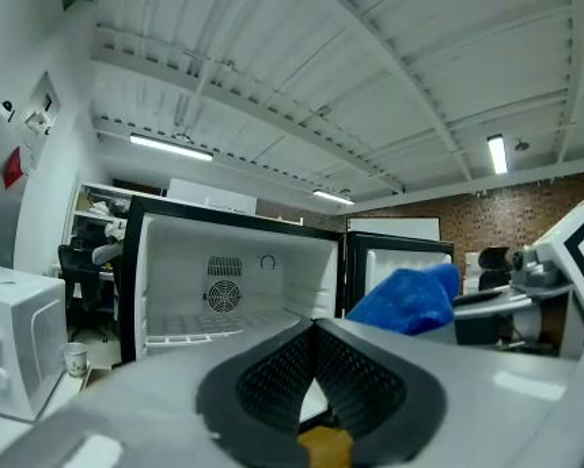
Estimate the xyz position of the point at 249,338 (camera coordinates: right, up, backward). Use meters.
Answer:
(-0.019, -0.045, -0.085)

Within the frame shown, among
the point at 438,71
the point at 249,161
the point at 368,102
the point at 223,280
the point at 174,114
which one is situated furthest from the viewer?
the point at 249,161

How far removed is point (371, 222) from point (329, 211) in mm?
1997

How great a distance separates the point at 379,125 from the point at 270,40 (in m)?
1.705

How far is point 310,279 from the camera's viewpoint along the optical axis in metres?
0.513

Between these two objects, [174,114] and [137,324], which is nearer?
[137,324]

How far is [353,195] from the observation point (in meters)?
4.443

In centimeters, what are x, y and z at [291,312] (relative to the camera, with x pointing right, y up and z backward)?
(-0.4, -22.0, -56.4)

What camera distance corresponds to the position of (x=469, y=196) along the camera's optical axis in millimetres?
2960

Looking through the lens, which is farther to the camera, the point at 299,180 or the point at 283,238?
the point at 299,180

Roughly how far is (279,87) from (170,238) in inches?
86.03

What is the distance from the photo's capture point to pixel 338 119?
233.5 centimetres

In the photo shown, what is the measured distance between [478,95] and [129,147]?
4997 millimetres

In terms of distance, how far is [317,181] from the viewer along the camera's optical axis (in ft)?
13.867

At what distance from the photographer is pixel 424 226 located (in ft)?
7.123

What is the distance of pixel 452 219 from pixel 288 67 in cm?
371.8

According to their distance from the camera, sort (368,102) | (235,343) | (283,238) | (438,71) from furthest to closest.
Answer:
(368,102)
(438,71)
(283,238)
(235,343)

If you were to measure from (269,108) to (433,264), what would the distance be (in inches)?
99.98

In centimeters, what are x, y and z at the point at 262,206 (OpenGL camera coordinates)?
(-61.5, 57.6, -425.3)

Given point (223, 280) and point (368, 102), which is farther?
point (368, 102)

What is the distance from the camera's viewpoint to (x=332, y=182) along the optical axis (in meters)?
4.244

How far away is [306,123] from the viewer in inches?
99.70

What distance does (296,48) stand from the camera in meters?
1.392
